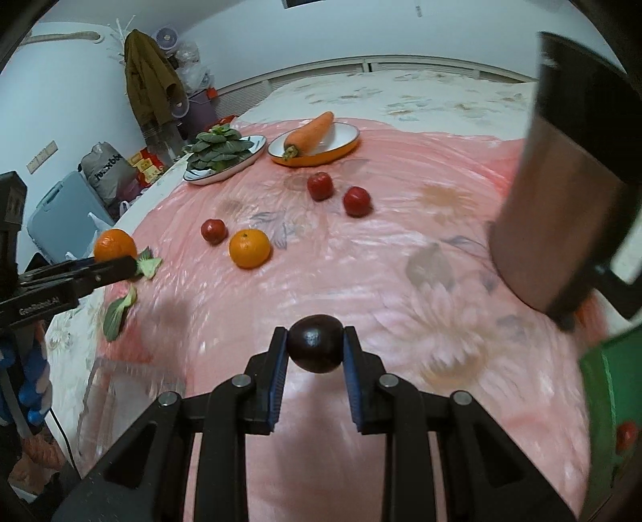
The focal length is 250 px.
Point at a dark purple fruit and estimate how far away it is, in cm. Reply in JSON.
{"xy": [315, 348], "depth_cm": 10.7}
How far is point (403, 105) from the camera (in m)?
0.521
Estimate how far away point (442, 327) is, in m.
0.169
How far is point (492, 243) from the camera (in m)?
0.213
